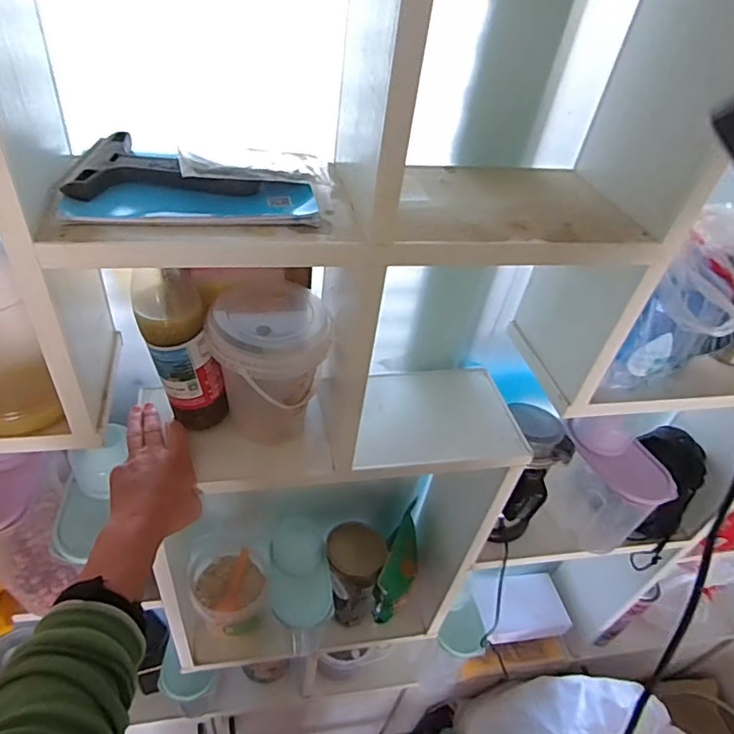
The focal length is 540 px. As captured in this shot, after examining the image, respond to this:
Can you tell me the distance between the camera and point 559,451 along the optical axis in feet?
2.337

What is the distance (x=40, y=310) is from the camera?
37.8 centimetres

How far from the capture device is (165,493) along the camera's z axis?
497mm

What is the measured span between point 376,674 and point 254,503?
1.436ft

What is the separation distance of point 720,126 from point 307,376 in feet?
1.188

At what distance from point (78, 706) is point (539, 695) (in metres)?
0.971

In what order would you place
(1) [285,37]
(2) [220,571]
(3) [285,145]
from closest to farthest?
(1) [285,37] < (3) [285,145] < (2) [220,571]

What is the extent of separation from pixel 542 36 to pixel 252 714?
1181 mm

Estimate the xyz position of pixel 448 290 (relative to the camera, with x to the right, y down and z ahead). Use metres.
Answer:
(0.095, -0.089, 0.658)

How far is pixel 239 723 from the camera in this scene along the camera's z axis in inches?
41.01

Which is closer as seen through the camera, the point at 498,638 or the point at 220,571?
the point at 220,571

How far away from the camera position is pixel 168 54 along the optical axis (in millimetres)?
445

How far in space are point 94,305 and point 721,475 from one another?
85.2 centimetres

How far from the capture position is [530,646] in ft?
3.563

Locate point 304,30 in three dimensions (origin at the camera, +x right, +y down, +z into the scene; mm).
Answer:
(-52, -270, 450)

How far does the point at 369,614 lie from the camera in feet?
2.973

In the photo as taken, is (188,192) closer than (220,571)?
Yes

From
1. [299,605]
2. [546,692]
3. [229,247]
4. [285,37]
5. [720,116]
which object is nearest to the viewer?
[720,116]

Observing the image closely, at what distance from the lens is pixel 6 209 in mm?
326

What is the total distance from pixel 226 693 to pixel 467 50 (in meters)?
1.082

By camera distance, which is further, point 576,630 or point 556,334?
point 576,630

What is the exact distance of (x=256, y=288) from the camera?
0.539m

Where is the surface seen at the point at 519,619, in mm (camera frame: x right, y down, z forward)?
(299, 500, 1062)
